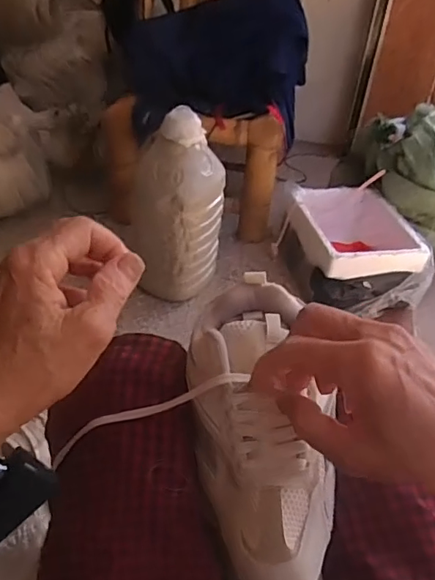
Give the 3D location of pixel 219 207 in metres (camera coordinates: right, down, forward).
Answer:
(0.001, -0.172, 1.256)

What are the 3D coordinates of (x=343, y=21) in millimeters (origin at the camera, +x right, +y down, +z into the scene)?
(405, -834, 1913)

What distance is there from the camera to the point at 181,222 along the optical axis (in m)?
1.173

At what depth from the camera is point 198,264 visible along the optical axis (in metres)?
1.243

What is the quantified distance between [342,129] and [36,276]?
193.0cm

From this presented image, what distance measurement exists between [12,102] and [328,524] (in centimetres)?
152.4

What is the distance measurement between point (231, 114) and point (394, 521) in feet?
4.039

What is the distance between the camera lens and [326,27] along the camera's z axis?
1.947 meters

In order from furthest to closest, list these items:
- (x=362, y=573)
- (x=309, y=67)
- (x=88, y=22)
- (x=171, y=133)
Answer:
1. (x=309, y=67)
2. (x=88, y=22)
3. (x=171, y=133)
4. (x=362, y=573)

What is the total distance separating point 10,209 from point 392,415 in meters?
1.406

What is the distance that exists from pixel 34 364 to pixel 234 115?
1.252 meters

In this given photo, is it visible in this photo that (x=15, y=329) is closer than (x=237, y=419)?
Yes

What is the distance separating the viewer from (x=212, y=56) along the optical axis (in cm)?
143.2

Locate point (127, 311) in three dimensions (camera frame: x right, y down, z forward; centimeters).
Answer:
(-21.6, 6.4, 124.6)

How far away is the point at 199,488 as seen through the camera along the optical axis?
37.5 cm

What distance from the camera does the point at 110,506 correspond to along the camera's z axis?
336mm

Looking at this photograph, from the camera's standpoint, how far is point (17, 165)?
57.78 inches

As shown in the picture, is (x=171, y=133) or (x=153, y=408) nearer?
(x=153, y=408)

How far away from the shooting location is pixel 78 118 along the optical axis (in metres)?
1.761

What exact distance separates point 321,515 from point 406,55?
1.859 meters

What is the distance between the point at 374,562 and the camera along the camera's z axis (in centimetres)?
32.4

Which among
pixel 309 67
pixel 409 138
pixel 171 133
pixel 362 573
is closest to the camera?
pixel 362 573
